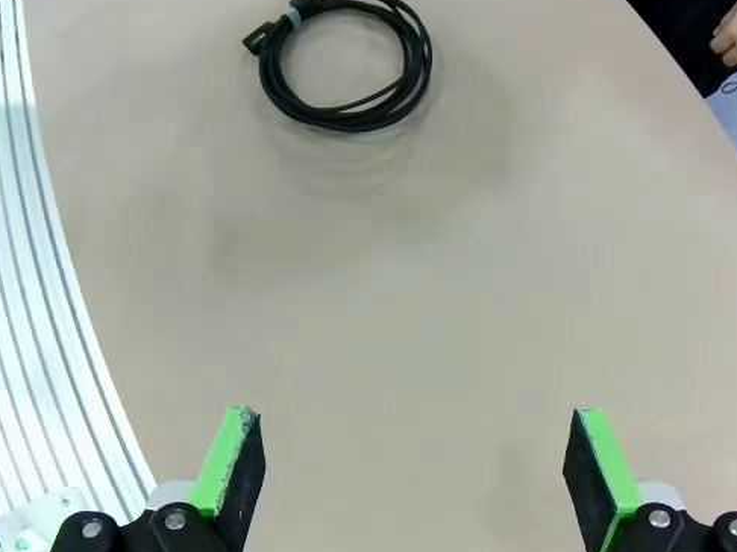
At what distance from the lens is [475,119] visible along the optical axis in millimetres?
451

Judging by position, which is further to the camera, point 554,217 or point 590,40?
point 590,40

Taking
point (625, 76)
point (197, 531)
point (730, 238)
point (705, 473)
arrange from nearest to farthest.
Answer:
point (197, 531) → point (705, 473) → point (730, 238) → point (625, 76)

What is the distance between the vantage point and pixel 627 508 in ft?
0.303

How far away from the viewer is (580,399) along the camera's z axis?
392mm

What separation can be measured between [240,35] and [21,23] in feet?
1.625

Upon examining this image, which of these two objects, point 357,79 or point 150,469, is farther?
point 357,79

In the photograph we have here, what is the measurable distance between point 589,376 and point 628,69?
30.2 centimetres

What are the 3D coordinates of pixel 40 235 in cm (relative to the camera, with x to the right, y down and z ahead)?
(-39.8, -4.9, 58.2)

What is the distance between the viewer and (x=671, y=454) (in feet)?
1.243

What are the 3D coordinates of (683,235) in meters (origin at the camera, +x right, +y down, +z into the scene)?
(0.274, -0.036, 0.425)

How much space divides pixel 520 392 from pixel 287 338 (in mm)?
179

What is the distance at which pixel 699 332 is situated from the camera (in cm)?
40.3

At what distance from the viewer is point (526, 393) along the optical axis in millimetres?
393

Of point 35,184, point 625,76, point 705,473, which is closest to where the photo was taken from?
point 705,473

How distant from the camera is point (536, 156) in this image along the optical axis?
0.442 m

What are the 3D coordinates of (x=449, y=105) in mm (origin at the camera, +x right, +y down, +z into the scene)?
(69, -147, 454)

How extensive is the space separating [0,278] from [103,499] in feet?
0.967

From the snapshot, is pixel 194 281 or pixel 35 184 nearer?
pixel 194 281

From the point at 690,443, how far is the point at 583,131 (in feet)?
0.935

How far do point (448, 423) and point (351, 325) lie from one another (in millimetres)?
102

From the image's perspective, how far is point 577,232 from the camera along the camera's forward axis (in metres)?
0.425

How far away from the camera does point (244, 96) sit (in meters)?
0.457
